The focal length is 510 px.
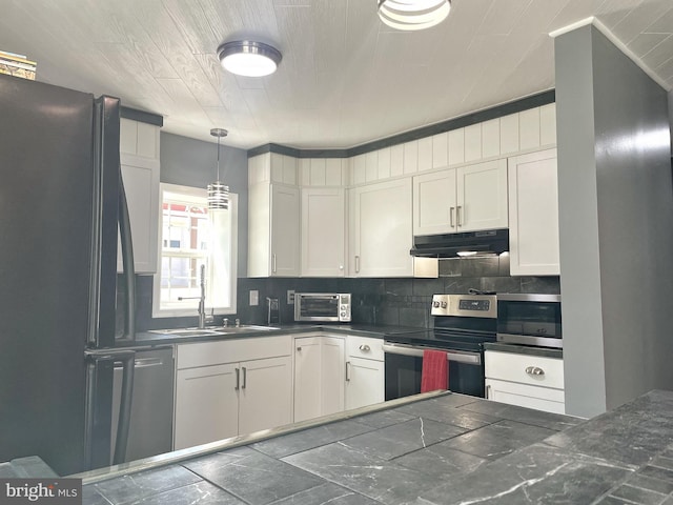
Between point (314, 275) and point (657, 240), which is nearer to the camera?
point (657, 240)

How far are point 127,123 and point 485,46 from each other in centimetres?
235

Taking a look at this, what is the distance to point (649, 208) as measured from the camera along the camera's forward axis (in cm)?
291

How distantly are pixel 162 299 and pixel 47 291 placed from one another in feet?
8.74

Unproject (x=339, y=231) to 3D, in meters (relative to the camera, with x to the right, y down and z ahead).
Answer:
(0.02, -0.18, 4.42)

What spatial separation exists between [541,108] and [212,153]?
8.48 ft

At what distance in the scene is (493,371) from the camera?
2961 millimetres

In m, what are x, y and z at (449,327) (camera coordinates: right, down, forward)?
(0.85, 0.57, 3.81)

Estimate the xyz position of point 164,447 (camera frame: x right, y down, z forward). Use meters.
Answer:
(-1.03, 1.17, 3.03)

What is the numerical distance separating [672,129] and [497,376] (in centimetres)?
228

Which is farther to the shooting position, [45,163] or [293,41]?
[293,41]

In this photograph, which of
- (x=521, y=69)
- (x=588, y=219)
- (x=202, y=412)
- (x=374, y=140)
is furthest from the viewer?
(x=374, y=140)

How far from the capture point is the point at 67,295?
142cm

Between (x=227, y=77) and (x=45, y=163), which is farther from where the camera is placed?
(x=227, y=77)

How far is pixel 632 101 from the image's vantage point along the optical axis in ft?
9.09

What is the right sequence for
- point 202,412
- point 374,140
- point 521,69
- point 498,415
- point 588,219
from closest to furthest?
point 498,415
point 588,219
point 521,69
point 202,412
point 374,140

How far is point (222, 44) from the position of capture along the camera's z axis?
2492 mm

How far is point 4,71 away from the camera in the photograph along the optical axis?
1.48 metres

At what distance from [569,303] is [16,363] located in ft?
7.10

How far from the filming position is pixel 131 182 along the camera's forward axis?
342 cm

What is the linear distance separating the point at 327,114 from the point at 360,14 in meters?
1.37

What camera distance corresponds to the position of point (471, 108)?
11.4ft

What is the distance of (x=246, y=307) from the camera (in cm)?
440
